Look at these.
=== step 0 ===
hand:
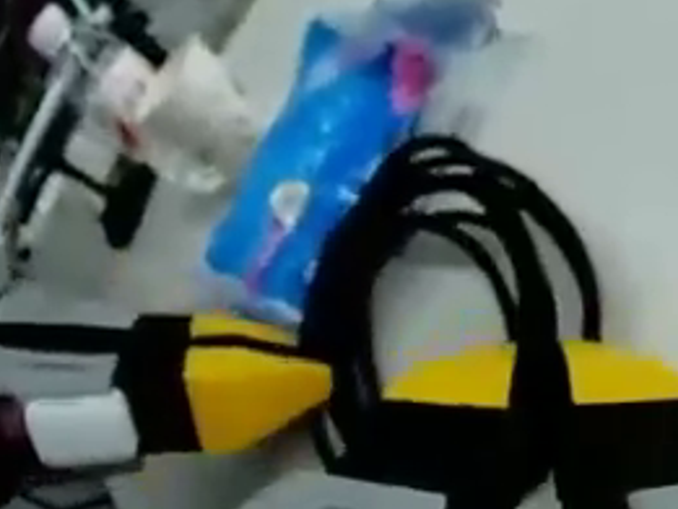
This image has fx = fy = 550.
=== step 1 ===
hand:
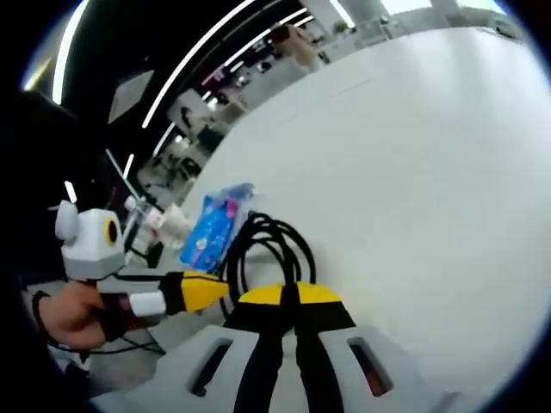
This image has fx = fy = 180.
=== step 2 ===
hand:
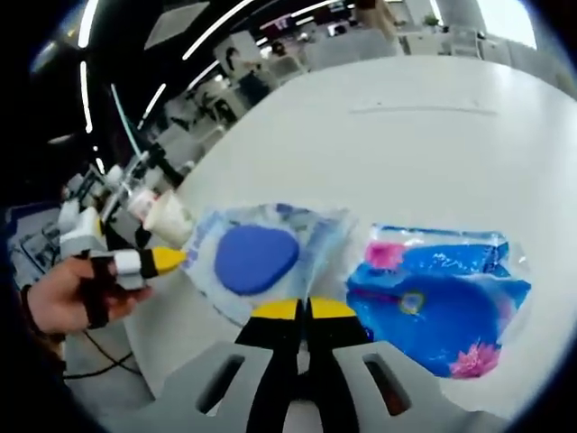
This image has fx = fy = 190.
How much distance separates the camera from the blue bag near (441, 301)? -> The camera is separated from the blue bag near (441, 301) by 86 mm.
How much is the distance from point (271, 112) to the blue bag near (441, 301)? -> Measured point to point, point (271, 112) and the blue bag near (441, 301) are 585 mm apart.
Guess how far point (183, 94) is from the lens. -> In camera coordinates, point (183, 94) has a depth of 3047 mm.
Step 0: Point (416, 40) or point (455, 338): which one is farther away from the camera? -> Of point (416, 40) and point (455, 338), the one sitting further away is point (416, 40).
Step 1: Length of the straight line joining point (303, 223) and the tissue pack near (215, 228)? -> Taking depth into account, point (303, 223) and the tissue pack near (215, 228) are 159 mm apart.
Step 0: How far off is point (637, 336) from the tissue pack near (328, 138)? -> Measured point to point, the tissue pack near (328, 138) and point (637, 336) are 165 mm apart.
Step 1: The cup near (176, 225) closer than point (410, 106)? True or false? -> false
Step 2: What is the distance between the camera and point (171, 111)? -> From the lens, point (171, 111) is about 3136 mm away.
